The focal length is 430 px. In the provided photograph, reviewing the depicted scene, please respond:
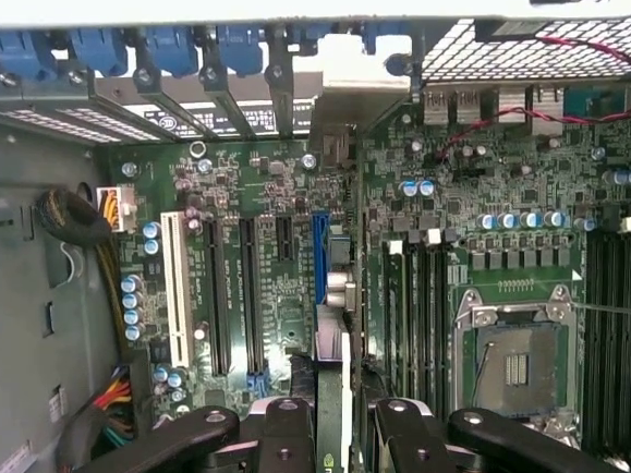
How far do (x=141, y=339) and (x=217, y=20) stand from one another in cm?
20.2

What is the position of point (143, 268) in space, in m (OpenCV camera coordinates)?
(-0.098, 0.018, 0.243)

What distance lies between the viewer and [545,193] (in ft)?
0.828

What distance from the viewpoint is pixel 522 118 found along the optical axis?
0.218m

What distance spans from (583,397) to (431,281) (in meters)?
0.125

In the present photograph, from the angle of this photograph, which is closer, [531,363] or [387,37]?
[387,37]

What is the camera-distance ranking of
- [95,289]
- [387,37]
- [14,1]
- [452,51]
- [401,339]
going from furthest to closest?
[401,339], [95,289], [452,51], [387,37], [14,1]

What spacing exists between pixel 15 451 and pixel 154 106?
5.55 inches

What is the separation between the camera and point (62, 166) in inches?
7.92

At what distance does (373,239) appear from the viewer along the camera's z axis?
0.249m

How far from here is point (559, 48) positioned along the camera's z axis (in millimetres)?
162

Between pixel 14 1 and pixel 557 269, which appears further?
pixel 557 269

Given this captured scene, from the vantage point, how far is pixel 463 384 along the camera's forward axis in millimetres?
258

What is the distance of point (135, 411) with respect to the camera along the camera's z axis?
0.227m

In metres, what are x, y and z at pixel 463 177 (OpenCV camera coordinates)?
(0.083, -0.033, 0.240)

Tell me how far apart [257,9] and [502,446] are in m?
0.106

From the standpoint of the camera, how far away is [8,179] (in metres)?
0.162

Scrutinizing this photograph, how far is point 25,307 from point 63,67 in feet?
0.331

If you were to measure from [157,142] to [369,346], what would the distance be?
16.6 cm

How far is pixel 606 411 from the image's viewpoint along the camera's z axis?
0.860 ft

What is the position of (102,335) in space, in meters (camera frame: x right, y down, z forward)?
(-0.115, 0.054, 0.231)

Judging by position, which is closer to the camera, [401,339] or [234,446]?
[234,446]

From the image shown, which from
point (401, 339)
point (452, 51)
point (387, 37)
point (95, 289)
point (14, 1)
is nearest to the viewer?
point (14, 1)
